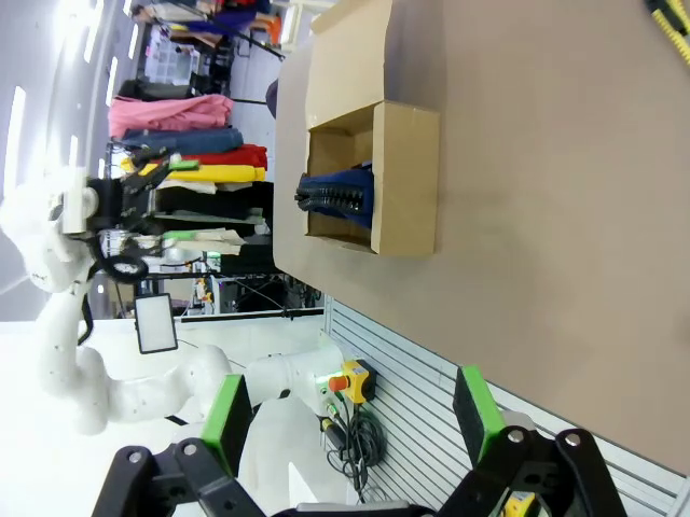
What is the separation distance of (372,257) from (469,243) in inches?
8.47

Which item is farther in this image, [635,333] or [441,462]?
[441,462]

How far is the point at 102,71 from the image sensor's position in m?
5.017

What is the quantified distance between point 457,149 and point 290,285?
2.970 metres

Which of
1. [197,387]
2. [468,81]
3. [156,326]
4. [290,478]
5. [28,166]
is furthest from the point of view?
[28,166]

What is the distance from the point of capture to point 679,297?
216mm

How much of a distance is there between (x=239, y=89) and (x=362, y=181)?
5665 millimetres

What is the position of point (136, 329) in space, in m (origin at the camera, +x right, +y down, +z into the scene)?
(-0.645, 0.194, 1.077)

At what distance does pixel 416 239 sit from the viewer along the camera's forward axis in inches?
18.52

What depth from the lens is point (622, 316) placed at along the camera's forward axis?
26.3cm

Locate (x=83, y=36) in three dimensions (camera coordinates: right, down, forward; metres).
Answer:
(-3.348, -2.941, 3.550)

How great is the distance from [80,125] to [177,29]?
2.034 metres

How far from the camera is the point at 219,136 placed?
1873 mm

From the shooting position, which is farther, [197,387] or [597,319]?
[197,387]

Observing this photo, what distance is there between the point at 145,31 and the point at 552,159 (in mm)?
8755

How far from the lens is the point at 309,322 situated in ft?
4.399

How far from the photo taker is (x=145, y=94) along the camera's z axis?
5.790 ft

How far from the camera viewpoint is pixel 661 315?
231 millimetres

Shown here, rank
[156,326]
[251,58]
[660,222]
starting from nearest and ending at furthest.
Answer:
[660,222]
[156,326]
[251,58]

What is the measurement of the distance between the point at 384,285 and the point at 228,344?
0.784m

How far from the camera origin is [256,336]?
49.09 inches

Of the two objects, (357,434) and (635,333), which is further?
(357,434)

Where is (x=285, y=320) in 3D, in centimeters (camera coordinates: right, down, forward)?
(-20.5, 18.4, 130.5)
